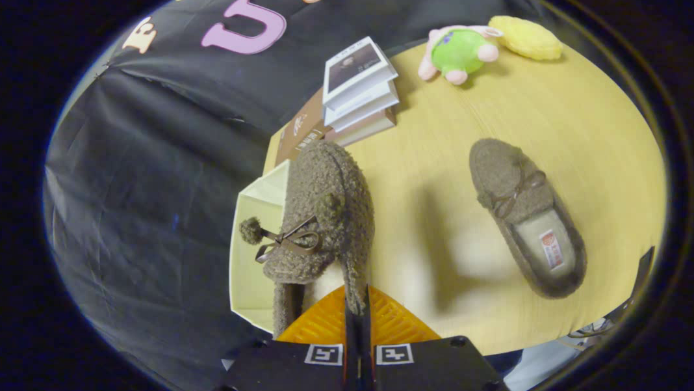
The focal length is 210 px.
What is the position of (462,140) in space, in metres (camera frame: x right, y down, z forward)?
(0.188, -0.107, 0.303)

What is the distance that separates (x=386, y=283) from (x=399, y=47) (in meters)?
0.867

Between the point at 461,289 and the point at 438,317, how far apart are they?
2.24 inches

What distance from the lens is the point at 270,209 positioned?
47.3 cm

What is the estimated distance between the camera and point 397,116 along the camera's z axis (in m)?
0.426

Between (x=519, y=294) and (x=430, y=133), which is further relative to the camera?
(x=430, y=133)

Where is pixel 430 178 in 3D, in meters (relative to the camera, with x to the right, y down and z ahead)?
(0.132, -0.032, 0.320)

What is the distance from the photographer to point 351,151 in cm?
47.6

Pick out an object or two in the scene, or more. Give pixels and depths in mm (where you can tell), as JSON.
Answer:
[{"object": "fuzzy brown shoe", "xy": [323, 216]}, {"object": "yellow plush", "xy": [527, 38]}, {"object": "open cream storage box", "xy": [249, 251], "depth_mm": 393}, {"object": "yellow table", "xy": [589, 133]}]

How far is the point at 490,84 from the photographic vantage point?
11.34 inches

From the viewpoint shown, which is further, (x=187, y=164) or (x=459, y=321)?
(x=187, y=164)

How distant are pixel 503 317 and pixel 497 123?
0.329 m

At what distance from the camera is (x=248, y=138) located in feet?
3.256

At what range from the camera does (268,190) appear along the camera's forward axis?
0.404m

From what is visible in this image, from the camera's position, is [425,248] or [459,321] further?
[425,248]

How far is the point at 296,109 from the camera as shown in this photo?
0.952 meters

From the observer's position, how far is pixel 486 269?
0.694 feet

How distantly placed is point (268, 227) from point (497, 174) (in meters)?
0.442
